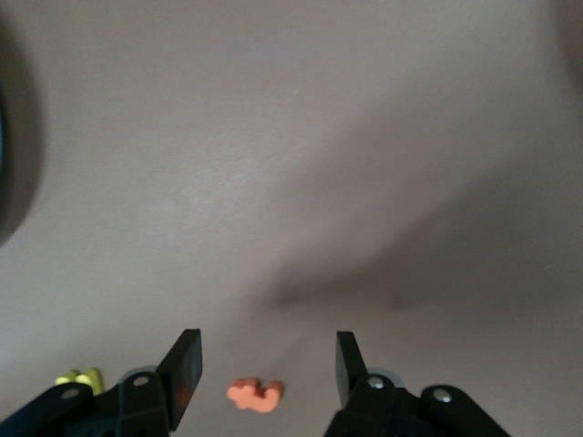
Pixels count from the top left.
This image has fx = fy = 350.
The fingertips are 4.7 centimetres off the table.
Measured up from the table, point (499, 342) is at 0.0 centimetres.
